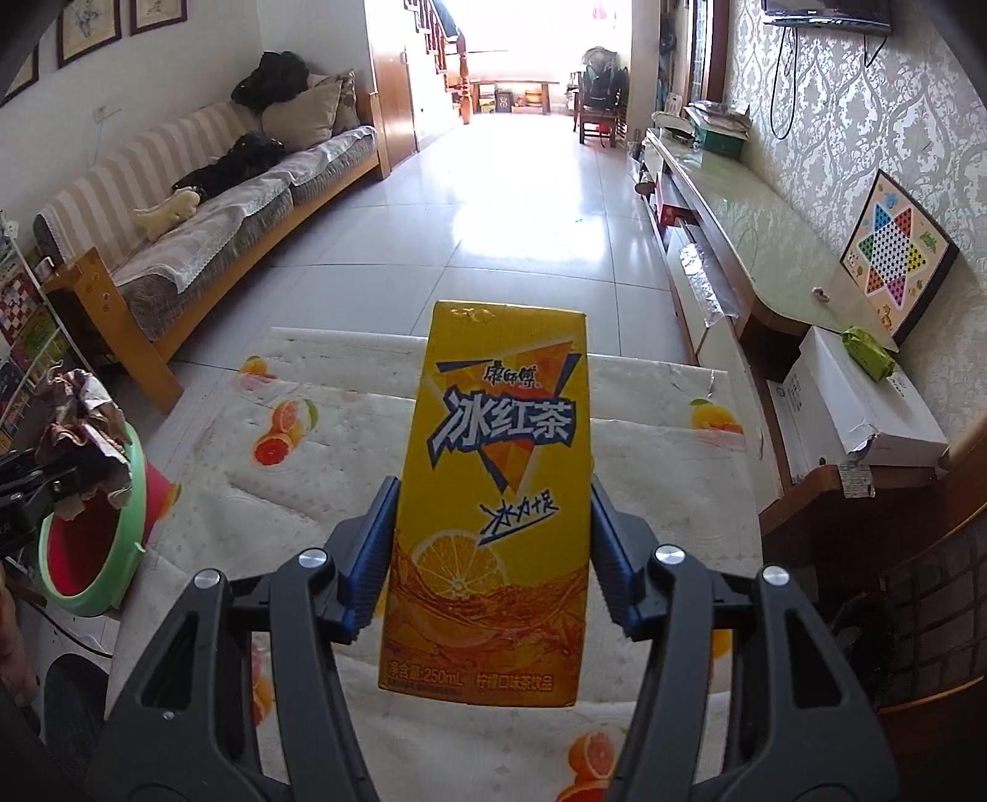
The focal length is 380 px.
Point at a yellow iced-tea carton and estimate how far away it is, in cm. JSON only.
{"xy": [485, 619], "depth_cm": 8.7}
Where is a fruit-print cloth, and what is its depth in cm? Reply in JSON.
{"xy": [241, 516], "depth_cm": 26.1}
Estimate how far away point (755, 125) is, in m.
0.985
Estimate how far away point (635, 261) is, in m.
1.314
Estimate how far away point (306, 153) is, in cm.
140.0
